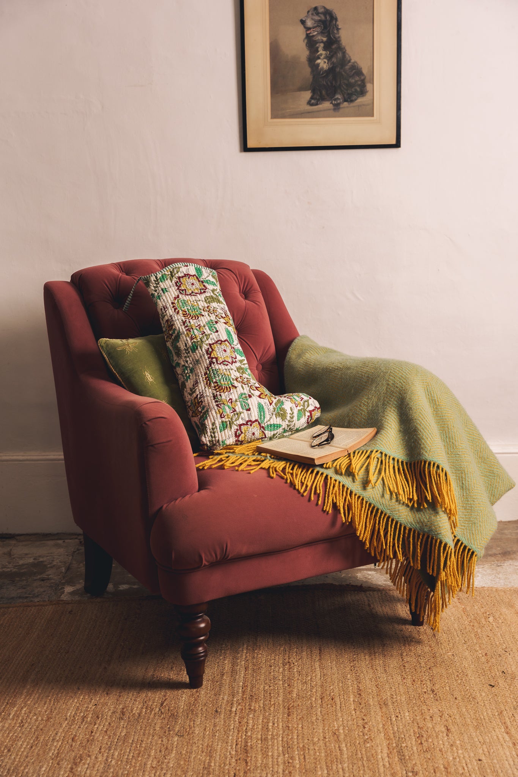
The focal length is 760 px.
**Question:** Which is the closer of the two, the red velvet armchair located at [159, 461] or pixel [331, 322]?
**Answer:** the red velvet armchair located at [159, 461]

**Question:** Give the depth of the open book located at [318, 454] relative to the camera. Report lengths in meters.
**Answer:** 1.598m

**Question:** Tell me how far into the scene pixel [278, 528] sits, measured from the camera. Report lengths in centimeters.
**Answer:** 150.8cm

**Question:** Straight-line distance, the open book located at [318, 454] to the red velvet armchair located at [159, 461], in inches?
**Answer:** 13.2in

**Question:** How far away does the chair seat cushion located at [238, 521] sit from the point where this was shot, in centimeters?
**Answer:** 147.4cm

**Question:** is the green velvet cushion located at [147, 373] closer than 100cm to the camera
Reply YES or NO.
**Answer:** NO

